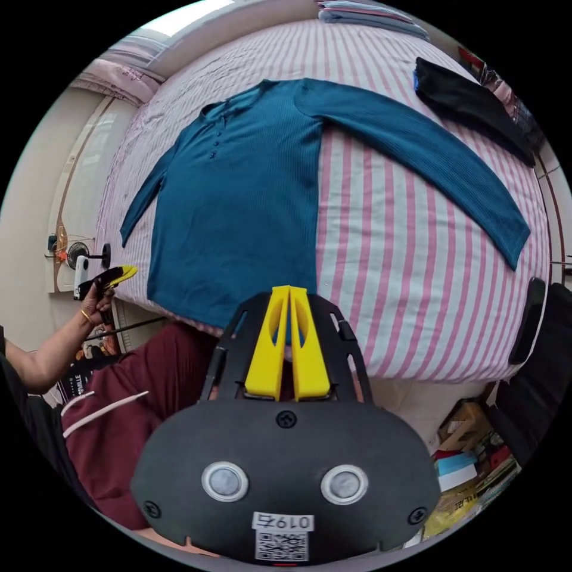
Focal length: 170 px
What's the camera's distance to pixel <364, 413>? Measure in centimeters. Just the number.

4.4

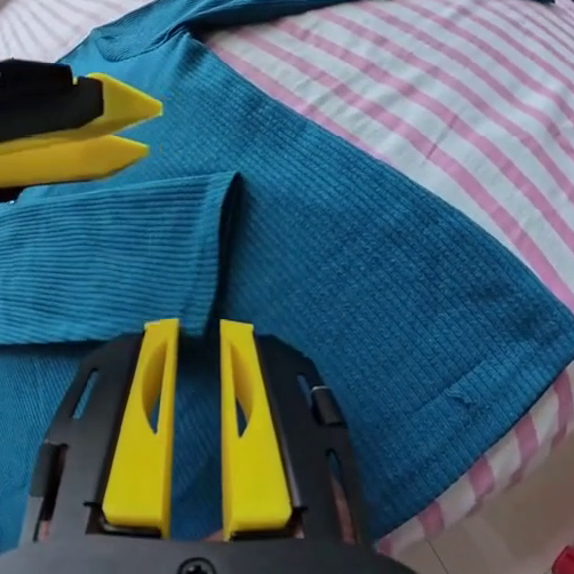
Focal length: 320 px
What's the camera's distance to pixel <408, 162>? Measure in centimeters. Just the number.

21.9

